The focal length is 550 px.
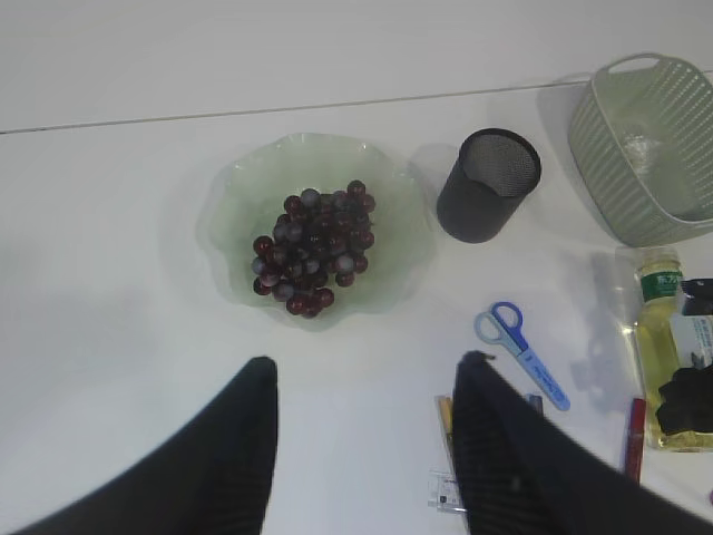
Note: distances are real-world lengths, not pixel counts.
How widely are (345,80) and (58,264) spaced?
39.6cm

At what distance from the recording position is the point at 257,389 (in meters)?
0.100

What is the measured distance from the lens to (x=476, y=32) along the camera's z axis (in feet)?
2.498

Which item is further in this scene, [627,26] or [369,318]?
[627,26]

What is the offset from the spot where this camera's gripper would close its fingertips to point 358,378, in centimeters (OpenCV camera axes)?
(-0.1, 9.7, 42.2)

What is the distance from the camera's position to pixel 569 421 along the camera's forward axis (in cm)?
54.8

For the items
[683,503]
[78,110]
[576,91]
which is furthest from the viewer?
[576,91]

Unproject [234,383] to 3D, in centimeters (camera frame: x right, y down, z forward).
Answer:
(-2.3, 2.5, 10.3)

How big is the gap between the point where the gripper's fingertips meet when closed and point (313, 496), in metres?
0.422

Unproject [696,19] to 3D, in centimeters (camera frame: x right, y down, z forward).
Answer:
(50.5, -34.1, 81.9)

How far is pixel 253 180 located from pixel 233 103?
0.144 m

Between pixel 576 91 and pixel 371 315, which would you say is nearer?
pixel 371 315

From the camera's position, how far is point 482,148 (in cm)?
57.5

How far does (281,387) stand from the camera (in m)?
0.532

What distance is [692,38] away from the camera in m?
0.800

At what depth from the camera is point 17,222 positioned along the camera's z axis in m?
0.574

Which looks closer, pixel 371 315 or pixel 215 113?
pixel 371 315

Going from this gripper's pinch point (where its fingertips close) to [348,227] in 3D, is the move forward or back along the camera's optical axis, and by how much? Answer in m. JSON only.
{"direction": "forward", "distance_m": 0.374}

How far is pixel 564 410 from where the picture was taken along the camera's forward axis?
55.1 centimetres

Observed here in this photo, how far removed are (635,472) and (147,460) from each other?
1.861 ft

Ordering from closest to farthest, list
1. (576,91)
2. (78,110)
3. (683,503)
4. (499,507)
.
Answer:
1. (499,507)
2. (683,503)
3. (78,110)
4. (576,91)

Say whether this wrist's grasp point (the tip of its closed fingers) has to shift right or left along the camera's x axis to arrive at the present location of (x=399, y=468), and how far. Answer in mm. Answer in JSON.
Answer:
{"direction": "right", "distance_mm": 37}

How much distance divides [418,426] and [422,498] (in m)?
0.063

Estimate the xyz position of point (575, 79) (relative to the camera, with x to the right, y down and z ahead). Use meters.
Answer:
(0.294, -0.228, 0.744)

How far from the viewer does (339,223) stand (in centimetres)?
49.2

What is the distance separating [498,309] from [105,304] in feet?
1.327

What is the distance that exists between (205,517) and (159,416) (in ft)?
1.596
